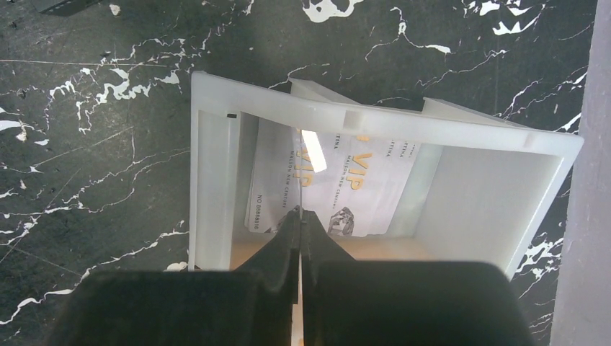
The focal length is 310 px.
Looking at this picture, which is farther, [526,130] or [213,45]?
[213,45]

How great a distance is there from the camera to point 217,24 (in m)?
0.156

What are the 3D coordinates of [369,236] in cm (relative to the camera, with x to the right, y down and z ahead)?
(4.8, 4.5, 23.5)

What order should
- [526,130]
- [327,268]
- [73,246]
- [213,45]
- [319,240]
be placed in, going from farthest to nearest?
1. [73,246]
2. [213,45]
3. [526,130]
4. [319,240]
5. [327,268]

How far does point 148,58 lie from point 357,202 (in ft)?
0.495

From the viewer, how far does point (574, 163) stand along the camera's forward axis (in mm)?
280

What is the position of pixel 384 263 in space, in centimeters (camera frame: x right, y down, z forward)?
(0.9, 1.0, 3.4)

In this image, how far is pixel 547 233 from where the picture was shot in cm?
30.8

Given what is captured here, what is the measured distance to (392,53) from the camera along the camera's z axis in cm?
18.7

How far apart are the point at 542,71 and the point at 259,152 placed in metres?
0.213

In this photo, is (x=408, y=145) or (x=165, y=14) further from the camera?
(x=408, y=145)

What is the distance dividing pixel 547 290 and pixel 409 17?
357mm

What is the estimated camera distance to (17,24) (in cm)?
13.5

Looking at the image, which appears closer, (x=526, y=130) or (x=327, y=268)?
(x=327, y=268)

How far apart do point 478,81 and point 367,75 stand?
8.4 centimetres

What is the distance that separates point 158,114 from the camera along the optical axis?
16.6cm

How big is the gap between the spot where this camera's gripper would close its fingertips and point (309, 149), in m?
0.053

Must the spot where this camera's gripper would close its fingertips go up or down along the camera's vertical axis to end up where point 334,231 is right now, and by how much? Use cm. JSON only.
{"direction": "down", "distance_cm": 2.0}

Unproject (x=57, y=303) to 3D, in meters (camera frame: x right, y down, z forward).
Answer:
(-0.156, 0.080, 0.194)

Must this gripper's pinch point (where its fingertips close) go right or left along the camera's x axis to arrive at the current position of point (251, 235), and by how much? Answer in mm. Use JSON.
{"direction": "left", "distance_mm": 33}

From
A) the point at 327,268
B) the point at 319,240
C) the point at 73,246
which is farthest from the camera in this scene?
the point at 73,246

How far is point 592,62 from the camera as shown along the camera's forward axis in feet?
0.761

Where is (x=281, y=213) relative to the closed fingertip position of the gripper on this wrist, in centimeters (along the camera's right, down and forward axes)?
(-1.4, 0.5, 5.3)

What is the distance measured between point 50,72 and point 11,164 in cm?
5.3

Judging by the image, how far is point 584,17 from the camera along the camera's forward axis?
21.5cm

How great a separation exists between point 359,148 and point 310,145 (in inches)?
1.31

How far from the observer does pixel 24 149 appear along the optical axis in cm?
15.5
